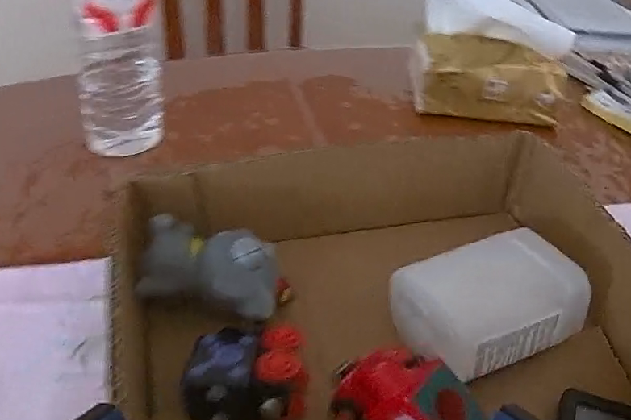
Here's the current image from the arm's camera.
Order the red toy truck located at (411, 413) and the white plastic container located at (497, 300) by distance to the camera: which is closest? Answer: red toy truck
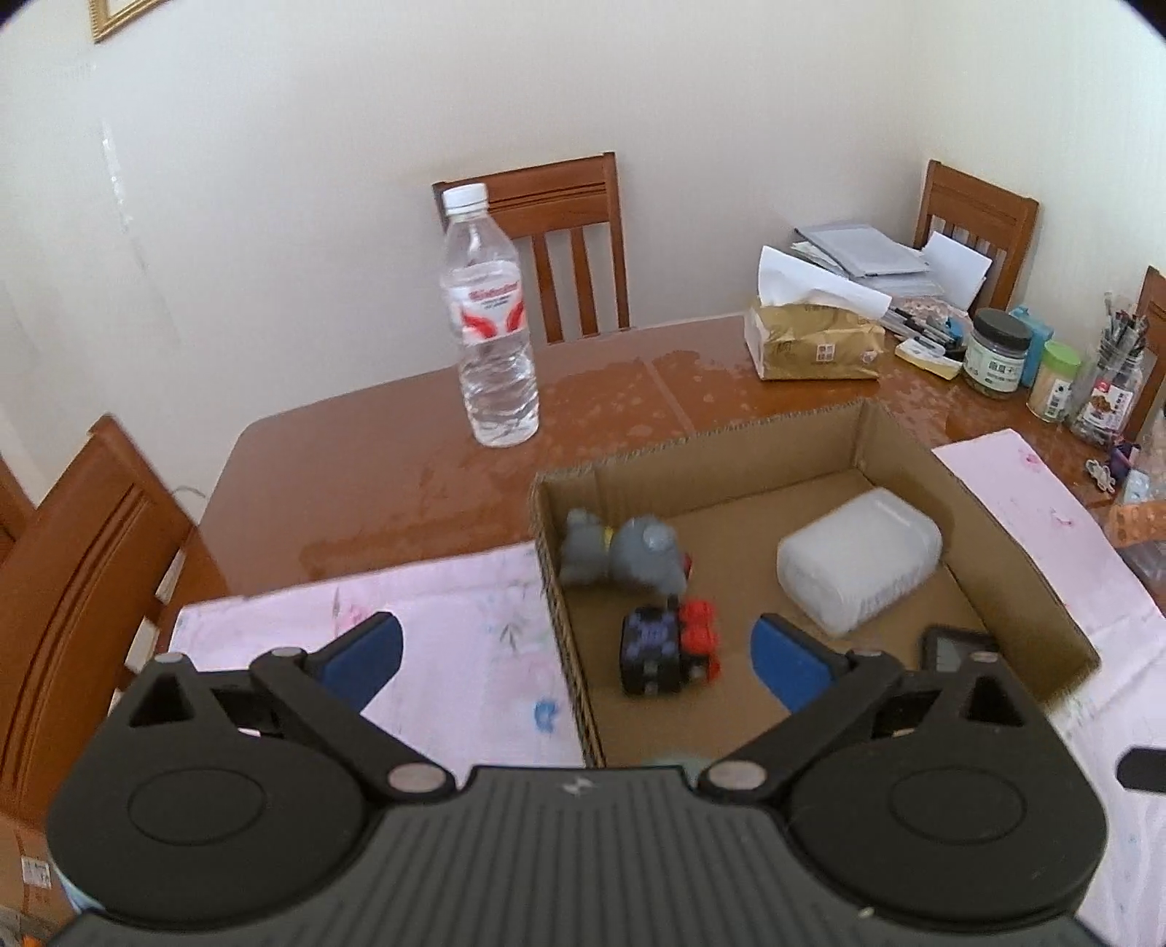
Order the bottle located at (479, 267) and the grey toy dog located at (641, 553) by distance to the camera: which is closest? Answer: grey toy dog
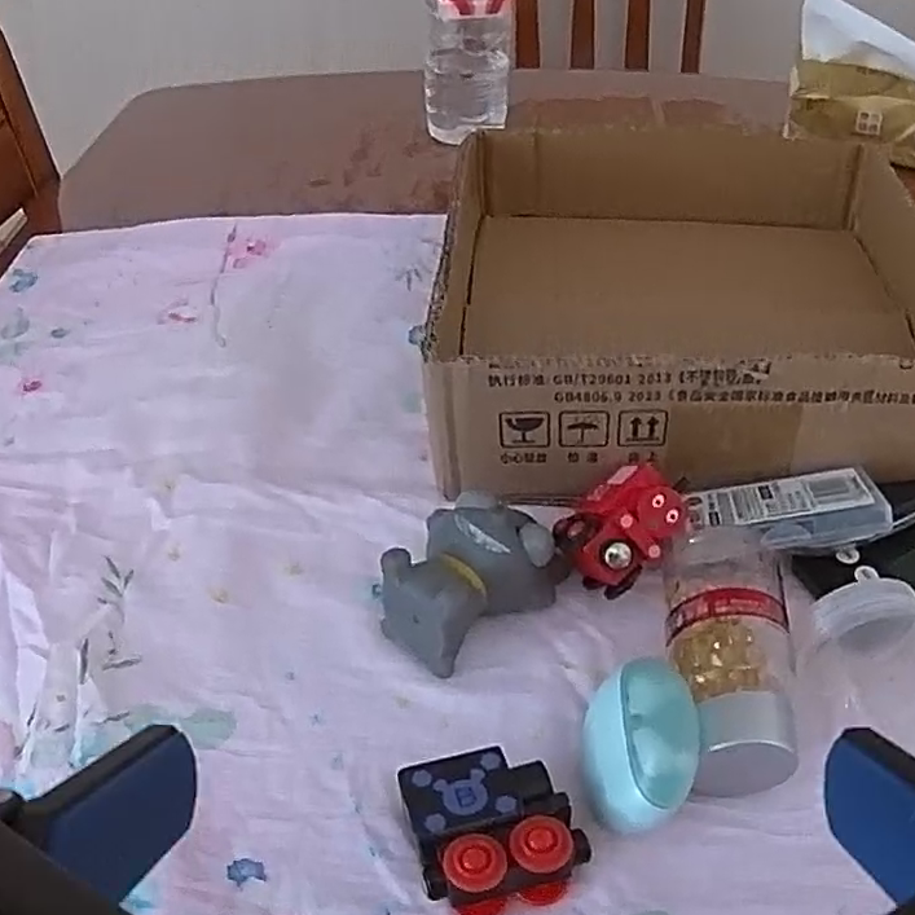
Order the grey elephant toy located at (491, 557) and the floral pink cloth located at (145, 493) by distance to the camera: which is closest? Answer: grey elephant toy
